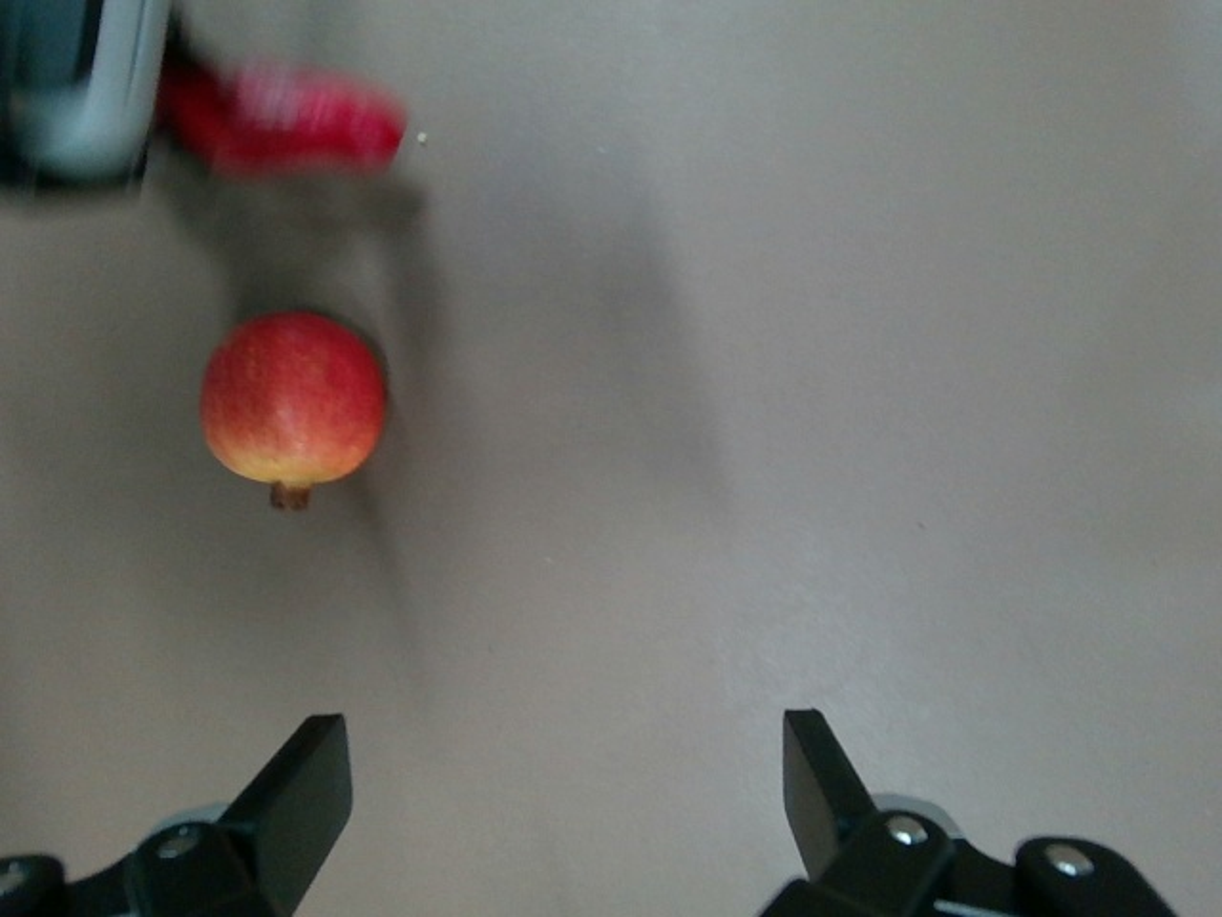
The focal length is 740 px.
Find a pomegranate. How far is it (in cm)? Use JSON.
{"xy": [294, 386], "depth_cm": 30.0}
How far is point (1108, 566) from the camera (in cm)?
32.9
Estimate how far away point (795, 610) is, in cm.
34.4
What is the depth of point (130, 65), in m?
0.221
